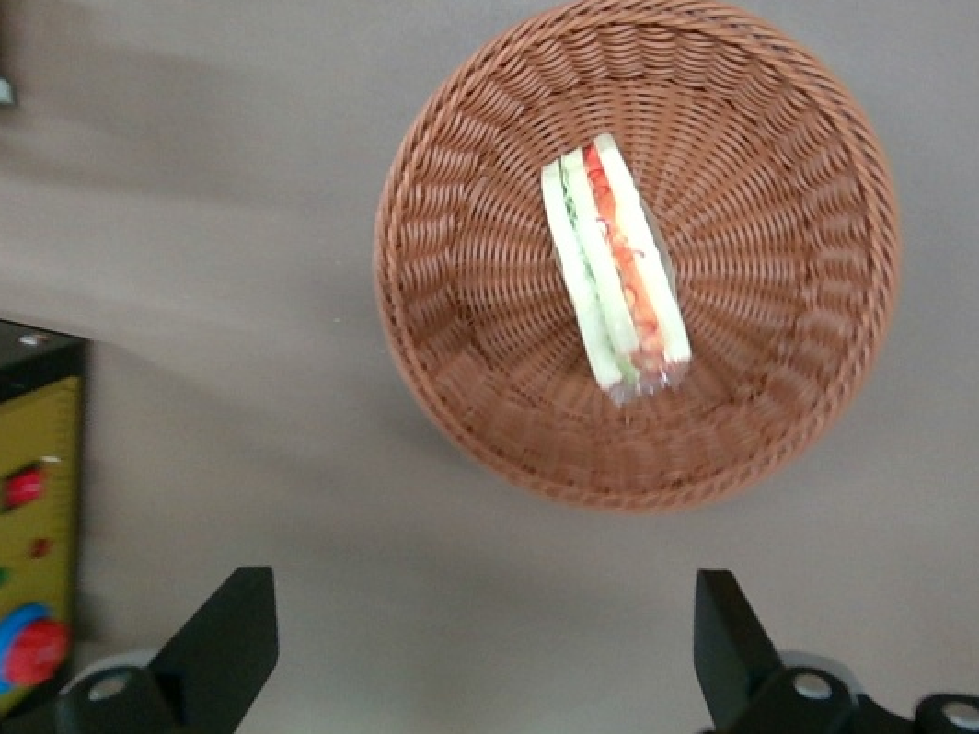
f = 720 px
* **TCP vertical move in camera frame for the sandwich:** up
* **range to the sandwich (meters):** 0.359
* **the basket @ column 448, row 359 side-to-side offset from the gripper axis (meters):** 0.046 to the left
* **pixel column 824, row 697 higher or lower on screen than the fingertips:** lower
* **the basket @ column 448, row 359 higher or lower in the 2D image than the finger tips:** higher
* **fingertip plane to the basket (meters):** 0.283
